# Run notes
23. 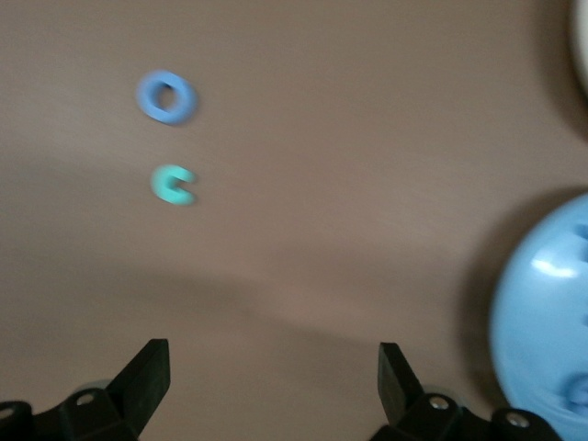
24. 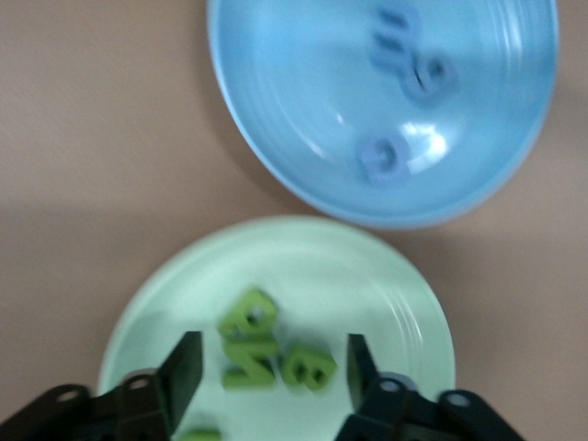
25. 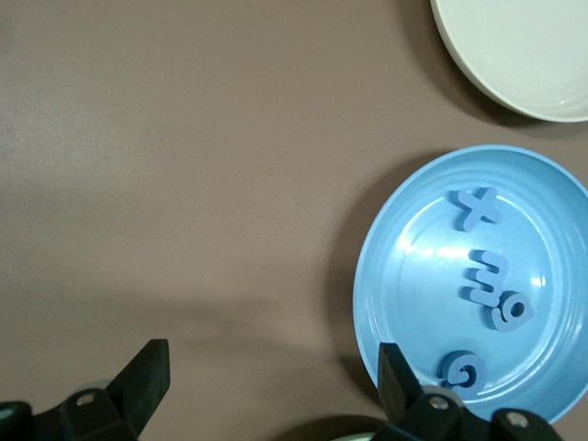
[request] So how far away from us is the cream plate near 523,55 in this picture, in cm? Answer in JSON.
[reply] {"result_cm": 26.0}
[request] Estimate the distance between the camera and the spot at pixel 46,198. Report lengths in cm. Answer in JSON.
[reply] {"result_cm": 20.7}
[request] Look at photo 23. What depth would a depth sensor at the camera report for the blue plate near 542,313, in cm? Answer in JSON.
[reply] {"result_cm": 27.2}
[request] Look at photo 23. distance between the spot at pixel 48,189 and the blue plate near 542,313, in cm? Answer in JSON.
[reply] {"result_cm": 37.1}
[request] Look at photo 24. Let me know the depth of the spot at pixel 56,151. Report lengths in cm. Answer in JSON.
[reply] {"result_cm": 18.5}
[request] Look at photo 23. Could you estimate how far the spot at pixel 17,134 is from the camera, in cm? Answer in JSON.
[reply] {"result_cm": 23.5}
